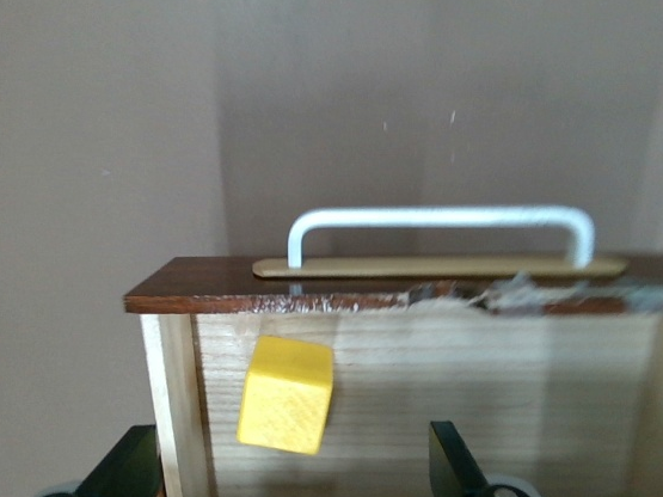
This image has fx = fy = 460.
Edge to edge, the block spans 4.9 centimetres.
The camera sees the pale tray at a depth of 30.5 centimetres.
